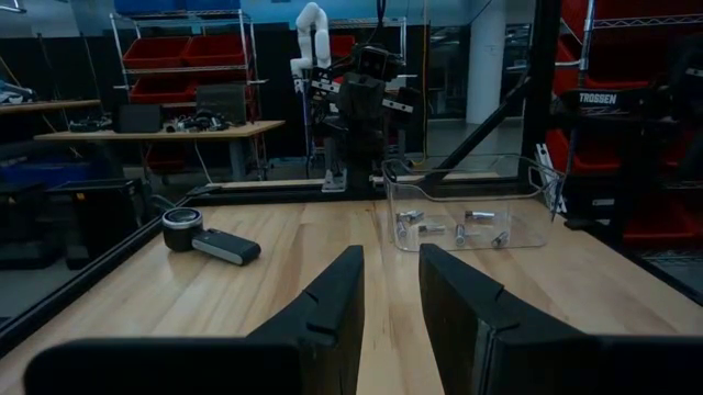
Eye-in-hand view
Prompt: The surface at (62, 270) — depth? A rough figure will do. Reply in plain English.
Response: The depth is 2239 mm.

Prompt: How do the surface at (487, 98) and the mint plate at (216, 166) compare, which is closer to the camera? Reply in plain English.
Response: I can't spot any mint plate.

Prompt: Could you estimate how far the batteries at (459, 230) is from the camera? A rough figure will do. Reply in plain English.
Response: Somewhere near 581 mm.

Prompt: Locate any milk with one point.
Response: I can't find the milk in this picture.

